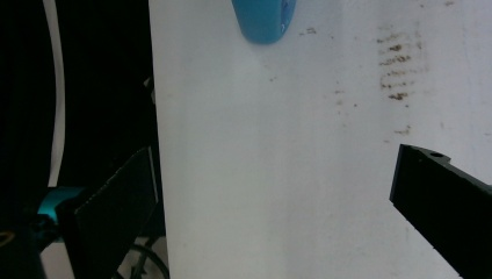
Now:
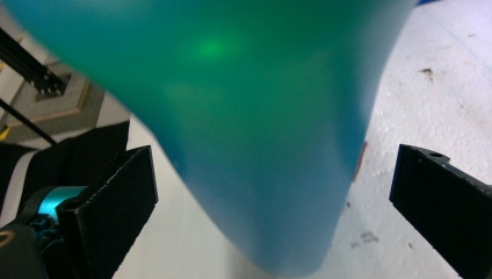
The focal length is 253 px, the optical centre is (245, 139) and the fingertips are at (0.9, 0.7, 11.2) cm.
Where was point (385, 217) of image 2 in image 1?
[324, 21]
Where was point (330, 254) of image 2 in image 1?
[286, 37]
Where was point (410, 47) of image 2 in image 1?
out of view
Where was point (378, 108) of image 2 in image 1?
out of view
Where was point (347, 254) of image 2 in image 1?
[296, 38]
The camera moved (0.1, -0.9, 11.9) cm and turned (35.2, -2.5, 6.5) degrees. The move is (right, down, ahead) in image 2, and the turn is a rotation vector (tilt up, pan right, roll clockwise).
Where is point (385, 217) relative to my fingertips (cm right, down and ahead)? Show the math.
In image 1: (324, 21)
Lens distortion: small
With the camera's turn undone = (324, 21) rotated by (-35.2, 2.5, -6.5) degrees = (325, 176)
Shift in x = 325 − 385 = -60 px
Pixels from centre = 325 − 245 = 80 px
Depth = (focal length × move right − pixels from centre × move ahead) / shift = (253 × 0.1 − 80 × 11.9) / (-60) = (25.3 − 952) / (-60) = -926.7 / (-60) = 15.4 cm
Right of the camera = (x − centre x) × depth / focal length = (385 − 245) × 15.4 / 253 = 8.5 cm
Down from the camera = (y − centre y) × depth / focal length = (217 − 139) × 15.4 / 253 = 4.7 cm
From the fingertips = (right, down, depth) − fingertips = (8.5, 4.7, 15.4) − (0.9, 0.7, 11.2) = (7.6, 4.0, 4.2) cm
If I closed now, would that point be between the fingertips? no
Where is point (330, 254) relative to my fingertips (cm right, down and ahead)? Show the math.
In image 1: (286, 37)
Lens distortion: small
With the camera's turn undone = (286, 37) rotated by (-35.2, 2.5, -6.5) degrees = (293, 194)
Shift in y = 194 − 254 = -60 px
Pixels from centre = 194 − 139 = 55 px
Depth = (focal length × move down − pixels from centre × move ahead) / shift = (253 × (-0.9) − 55 × 11.9) / (-60) = (-227.7 − 654.5) / (-60) = -882.2 / (-60) = 14.7 cm
Right of the camera = (x − centre x) × depth / focal length = (330 − 245) × 14.7 / 253 = 4.9 cm
Down from the camera = (y − centre y) × depth / focal length = (254 − 139) × 14.7 / 253 = 6.7 cm
From the fingertips = (right, down, depth) − fingertips = (4.9, 6.7, 14.7) − (0.9, 0.7, 11.2) = (4.0, 6.0, 3.5) cm
If I closed now, would that point be between the fingertips? no
